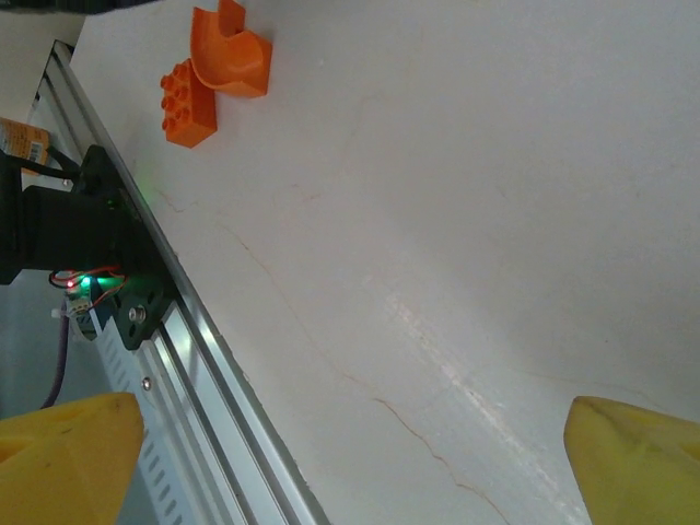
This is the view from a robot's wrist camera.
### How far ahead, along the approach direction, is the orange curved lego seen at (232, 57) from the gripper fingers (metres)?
0.221 m

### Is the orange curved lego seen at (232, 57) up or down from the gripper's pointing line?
up

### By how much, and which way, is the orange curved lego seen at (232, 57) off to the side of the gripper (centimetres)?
7.4 cm left

